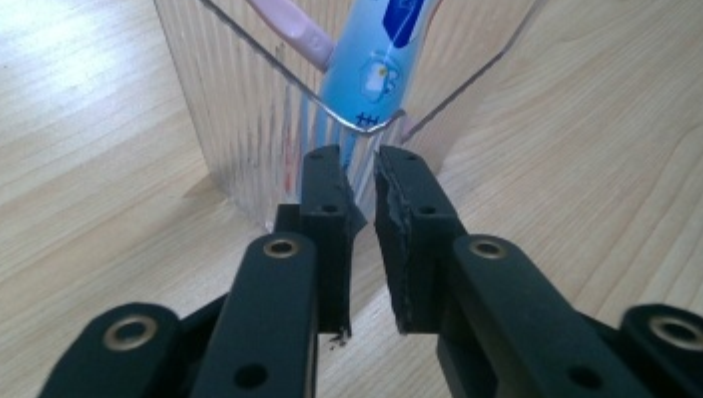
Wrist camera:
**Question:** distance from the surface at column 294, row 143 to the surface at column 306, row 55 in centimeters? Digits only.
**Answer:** 5.6

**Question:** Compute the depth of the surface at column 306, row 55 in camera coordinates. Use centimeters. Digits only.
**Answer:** 15.8

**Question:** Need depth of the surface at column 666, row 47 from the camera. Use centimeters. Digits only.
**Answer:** 32.5

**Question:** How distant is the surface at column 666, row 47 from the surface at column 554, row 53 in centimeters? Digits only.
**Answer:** 9.5

